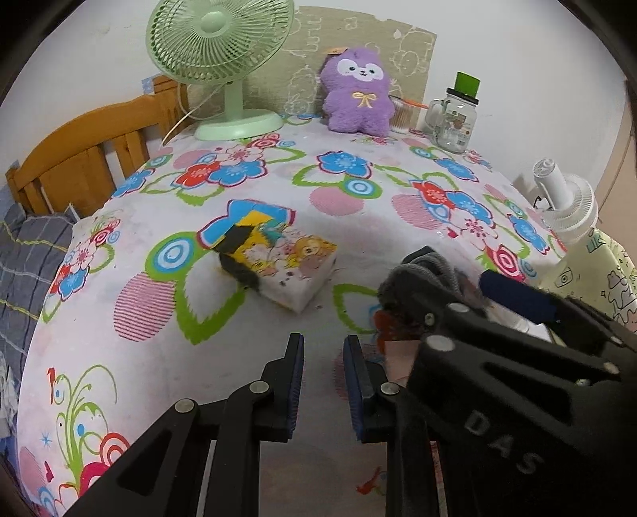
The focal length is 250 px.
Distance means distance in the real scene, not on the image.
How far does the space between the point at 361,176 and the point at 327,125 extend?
0.232m

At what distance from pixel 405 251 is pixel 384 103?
0.351 meters

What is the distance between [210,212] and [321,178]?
0.129 meters

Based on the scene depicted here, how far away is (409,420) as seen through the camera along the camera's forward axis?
0.060 m

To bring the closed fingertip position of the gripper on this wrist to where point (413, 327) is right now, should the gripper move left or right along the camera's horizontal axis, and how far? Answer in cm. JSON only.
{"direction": "right", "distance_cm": 5.7}

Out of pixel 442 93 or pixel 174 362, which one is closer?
pixel 174 362

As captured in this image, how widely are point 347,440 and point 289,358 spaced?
5.9 cm

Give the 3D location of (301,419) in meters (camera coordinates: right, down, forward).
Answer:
(-0.010, 0.073, 0.111)

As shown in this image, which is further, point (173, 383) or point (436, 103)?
point (436, 103)

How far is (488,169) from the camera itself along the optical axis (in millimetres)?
406

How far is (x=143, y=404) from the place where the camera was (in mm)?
100

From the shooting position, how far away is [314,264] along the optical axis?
0.478ft

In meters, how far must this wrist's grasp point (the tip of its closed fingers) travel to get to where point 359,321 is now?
0.033

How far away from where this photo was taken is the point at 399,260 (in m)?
0.189

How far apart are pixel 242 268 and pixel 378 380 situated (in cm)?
10.4

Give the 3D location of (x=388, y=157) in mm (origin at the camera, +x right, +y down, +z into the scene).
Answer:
(102, -184, 332)

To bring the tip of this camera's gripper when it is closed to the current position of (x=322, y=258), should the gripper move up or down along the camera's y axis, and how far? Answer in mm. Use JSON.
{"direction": "up", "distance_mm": 47}

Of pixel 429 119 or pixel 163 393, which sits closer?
pixel 163 393

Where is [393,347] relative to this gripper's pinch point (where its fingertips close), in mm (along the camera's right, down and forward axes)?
(43, 7, 7)

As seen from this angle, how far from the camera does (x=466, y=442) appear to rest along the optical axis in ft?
0.149

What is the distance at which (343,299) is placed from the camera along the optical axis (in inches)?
6.34

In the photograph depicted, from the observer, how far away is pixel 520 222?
27.0 cm

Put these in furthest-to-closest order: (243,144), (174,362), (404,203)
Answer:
1. (243,144)
2. (404,203)
3. (174,362)

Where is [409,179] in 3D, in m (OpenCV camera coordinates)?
(0.115, -0.129, 0.288)

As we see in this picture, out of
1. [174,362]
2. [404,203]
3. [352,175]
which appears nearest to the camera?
[174,362]

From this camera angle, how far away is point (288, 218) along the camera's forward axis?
0.684 ft

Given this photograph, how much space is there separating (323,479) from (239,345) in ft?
0.290
